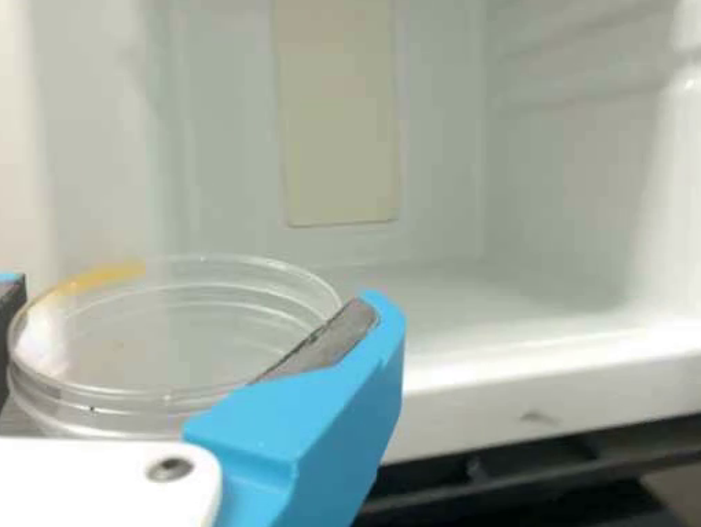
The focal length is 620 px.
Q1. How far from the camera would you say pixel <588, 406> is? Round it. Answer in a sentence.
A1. The photo places pixel <588, 406> at a depth of 11 inches.

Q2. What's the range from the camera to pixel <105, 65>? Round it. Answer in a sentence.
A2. The camera's distance to pixel <105, 65> comes out to 9 inches.

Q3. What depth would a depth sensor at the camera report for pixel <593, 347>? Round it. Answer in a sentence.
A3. The range from the camera to pixel <593, 347> is 12 inches.

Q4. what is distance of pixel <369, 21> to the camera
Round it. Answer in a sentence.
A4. The distance between the lens and pixel <369, 21> is 20 inches.

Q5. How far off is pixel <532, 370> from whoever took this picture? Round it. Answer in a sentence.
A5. The distance from the camera to pixel <532, 370> is 11 inches.

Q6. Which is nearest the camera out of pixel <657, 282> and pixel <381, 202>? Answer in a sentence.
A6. Between pixel <657, 282> and pixel <381, 202>, the lens is nearest to pixel <657, 282>.

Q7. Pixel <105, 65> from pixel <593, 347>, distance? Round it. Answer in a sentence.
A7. From pixel <105, 65> to pixel <593, 347> it is 10 inches.

